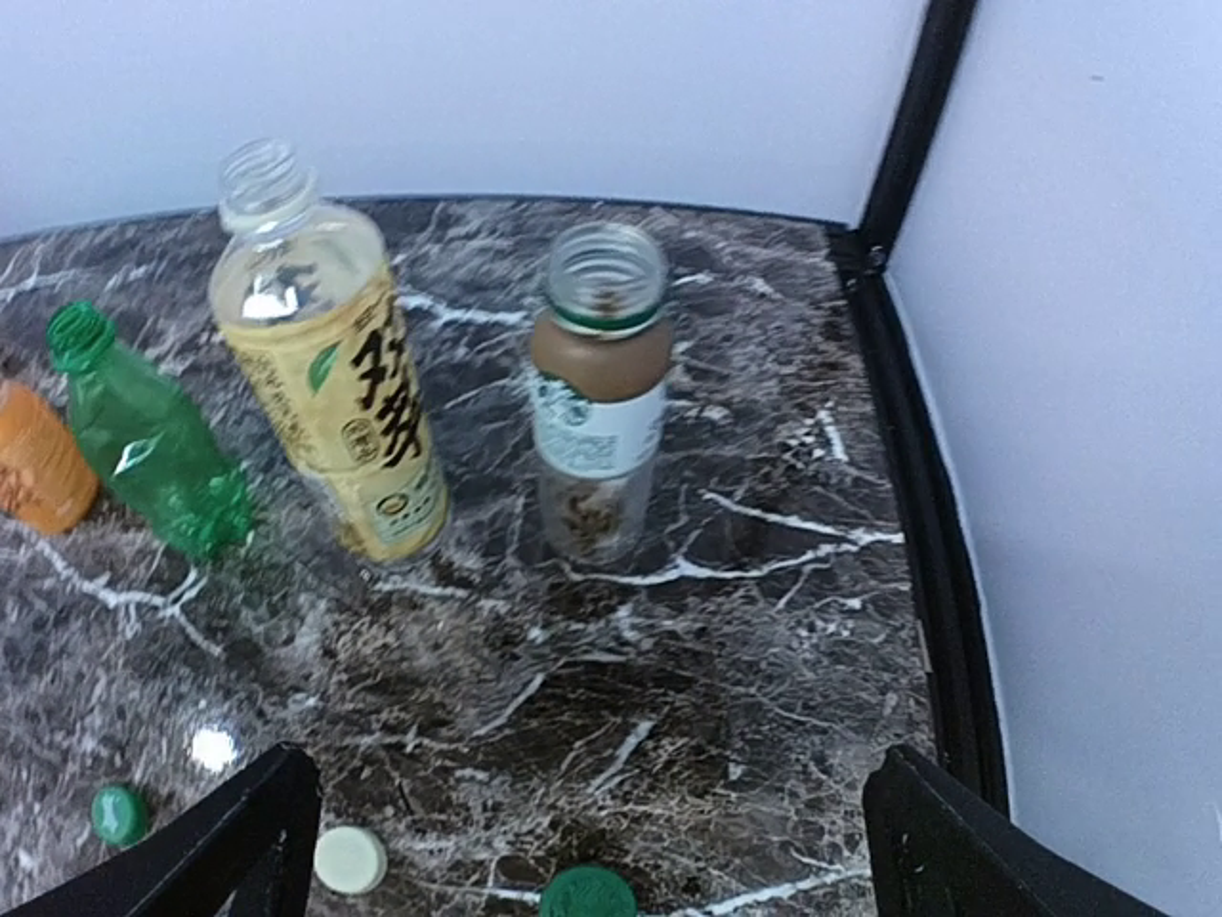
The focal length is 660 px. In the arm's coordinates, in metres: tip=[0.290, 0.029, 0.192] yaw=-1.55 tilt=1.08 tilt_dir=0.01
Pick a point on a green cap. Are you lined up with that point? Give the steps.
Green cap: pixel (583, 889)
Going straight down, the gripper lands at: (584, 844)
Gap right in the picture ~ 0.000 m
Gap up in the picture ~ -0.020 m
Picture right, in the arm's axes = (cos(yaw), sin(yaw)) = (cos(-1.55), sin(-1.55)) = (0.021, -1.000)
Picture up, in the arm's axes = (-sin(yaw), cos(yaw)) = (1.000, 0.021)
Move = gap right * picture right + gap up * picture up = 0.000 * (0.021, -1.000) + (-0.020) * (1.000, 0.021) = (-0.020, 0.000) m
New position = tip + move = (0.290, 0.029) + (-0.020, 0.000) = (0.270, 0.029) m
Distance to move = sqrt((-0.020)**2 + 0.000**2) = 0.02000 m
Lined up (within 0.02 m)? 0.02000 >= 0.02, so no
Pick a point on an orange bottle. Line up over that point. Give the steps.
Orange bottle: pixel (48, 486)
Going straight down, the gripper lands at: (584, 844)
Gap right in the picture ~ -0.314 m
Gap up in the picture ~ 0.145 m
Picture right, in the arm's axes = (cos(yaw), sin(yaw)) = (cos(-1.55), sin(-1.55)) = (0.021, -1.000)
Picture up, in the arm's axes = (-sin(yaw), cos(yaw)) = (1.000, 0.021)
Move = gap right * picture right + gap up * picture up = -0.314 * (0.021, -1.000) + 0.145 * (1.000, 0.021) = (0.138, 0.317) m
New position = tip + move = (0.290, 0.029) + (0.138, 0.317) = (0.428, 0.346) m
Distance to move = sqrt(0.138**2 + 0.317**2) = 0.346 m
Lined up already (within 0.02 m)? 0.346 >= 0.02, so no
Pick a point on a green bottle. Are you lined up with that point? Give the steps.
Green bottle: pixel (146, 440)
Going straight down, the gripper lands at: (584, 844)
Gap right in the picture ~ -0.192 m
Gap up in the picture ~ 0.134 m
Picture right, in the arm's axes = (cos(yaw), sin(yaw)) = (cos(-1.55), sin(-1.55)) = (0.021, -1.000)
Picture up, in the arm's axes = (-sin(yaw), cos(yaw)) = (1.000, 0.021)
Move = gap right * picture right + gap up * picture up = -0.192 * (0.021, -1.000) + 0.134 * (1.000, 0.021) = (0.130, 0.195) m
New position = tip + move = (0.290, 0.029) + (0.130, 0.195) = (0.420, 0.224) m
Distance to move = sqrt(0.130**2 + 0.195**2) = 0.234 m
Lined up (within 0.02 m)? 0.234 >= 0.02, so no
